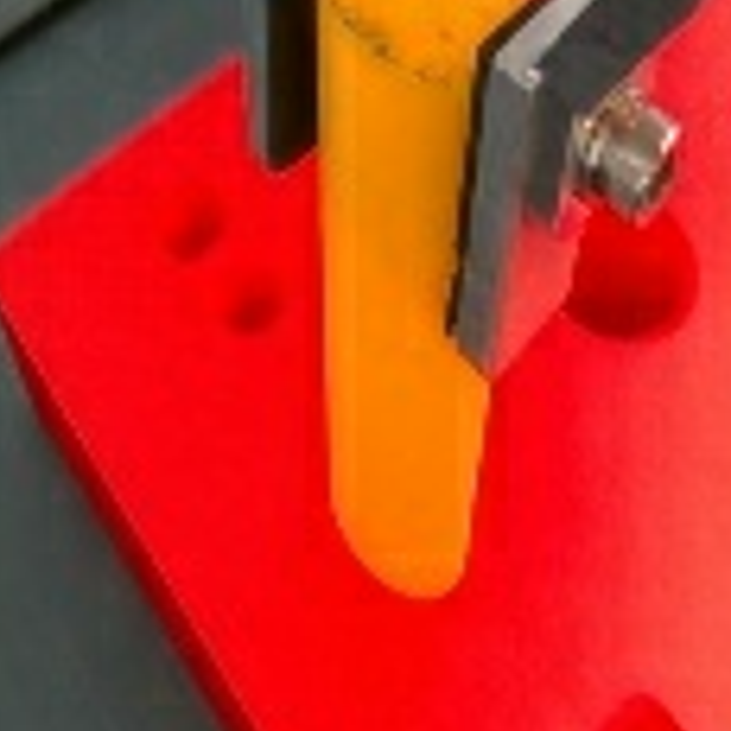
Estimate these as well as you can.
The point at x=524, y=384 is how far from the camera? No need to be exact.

around 22 centimeters

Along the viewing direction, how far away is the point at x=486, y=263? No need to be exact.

around 13 centimeters

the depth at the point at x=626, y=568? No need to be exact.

around 20 centimeters

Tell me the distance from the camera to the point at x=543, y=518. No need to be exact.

around 21 centimeters

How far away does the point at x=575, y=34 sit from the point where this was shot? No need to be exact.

around 11 centimeters

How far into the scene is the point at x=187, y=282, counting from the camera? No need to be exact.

around 24 centimeters

